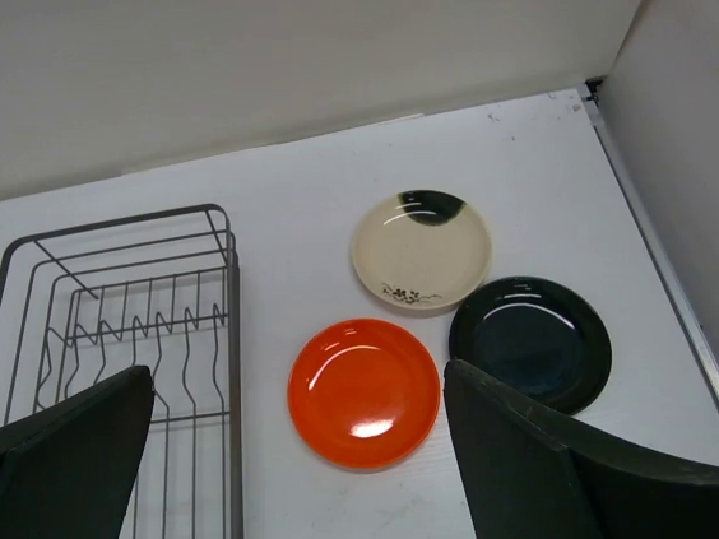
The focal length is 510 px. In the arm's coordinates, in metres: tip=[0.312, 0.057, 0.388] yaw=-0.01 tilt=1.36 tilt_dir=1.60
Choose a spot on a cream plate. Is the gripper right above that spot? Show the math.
Cream plate: at (421, 246)
Where the gripper would land: (381, 506)
Offset right in the picture: about 0.062 m
Offset up in the picture: about 0.271 m
Picture right, in the arm's axes = (cos(yaw), sin(yaw)) = (cos(-0.01), sin(-0.01)) = (1.000, -0.010)
Picture up, in the arm's axes = (-sin(yaw), cos(yaw)) = (0.010, 1.000)
Move = offset right * picture right + offset up * picture up = 0.062 * (1.000, -0.010) + 0.271 * (0.010, 1.000) = (0.065, 0.270) m
New position = tip + move = (0.312, 0.057) + (0.065, 0.270) = (0.377, 0.327) m
Distance to move = sqrt(0.065^2 + 0.270^2) = 0.278 m
Lined up (within 0.02 m)? 0.278 >= 0.02, so no
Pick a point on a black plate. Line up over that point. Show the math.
Black plate: at (529, 330)
Where the gripper would land: (381, 506)
Offset right in the picture: about 0.158 m
Offset up in the picture: about 0.162 m
Picture right, in the arm's axes = (cos(yaw), sin(yaw)) = (cos(-0.01), sin(-0.01)) = (1.000, -0.010)
Picture up, in the arm's axes = (-sin(yaw), cos(yaw)) = (0.010, 1.000)
Move = offset right * picture right + offset up * picture up = 0.158 * (1.000, -0.010) + 0.162 * (0.010, 1.000) = (0.160, 0.160) m
New position = tip + move = (0.312, 0.057) + (0.160, 0.160) = (0.472, 0.217) m
Distance to move = sqrt(0.160^2 + 0.160^2) = 0.226 m
Lined up before moving (within 0.02 m)? 0.226 >= 0.02, so no
